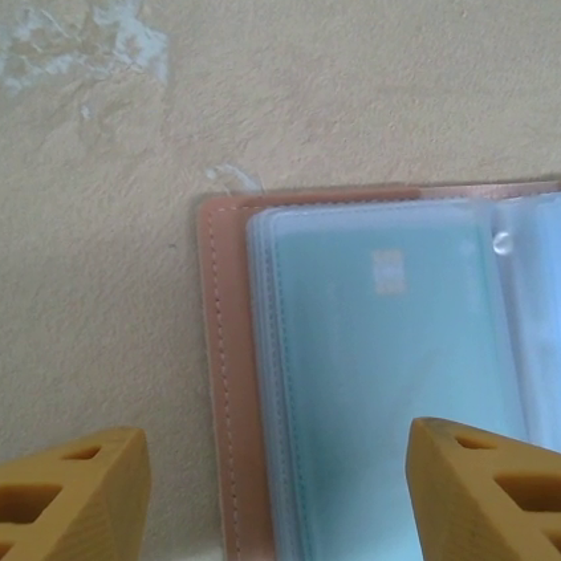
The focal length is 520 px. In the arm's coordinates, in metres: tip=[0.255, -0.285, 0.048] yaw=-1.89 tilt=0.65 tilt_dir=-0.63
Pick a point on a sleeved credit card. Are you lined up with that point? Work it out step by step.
Sleeved credit card: at (368, 338)
Where the gripper would land if it went straight down: (244, 418)
Gap right in the image: about 0.027 m
Gap up in the image: about 0.018 m
Image right, in the arm's axes = (cos(yaw), sin(yaw)) = (cos(-1.89), sin(-1.89)) = (-0.314, -0.949)
Image up, in the arm's axes = (-sin(yaw), cos(yaw)) = (0.949, -0.314)
Move = gap right * image right + gap up * image up = 0.027 * (-0.314, -0.949) + 0.018 * (0.949, -0.314) = (0.009, -0.031) m
Target = tip + move = (0.255, -0.285) + (0.009, -0.031) = (0.264, -0.316) m
Length of the move = sqrt(0.009^2 + (-0.031)^2) = 0.032 m
Lined up (within 0.02 m)? 0.032 >= 0.02, so no
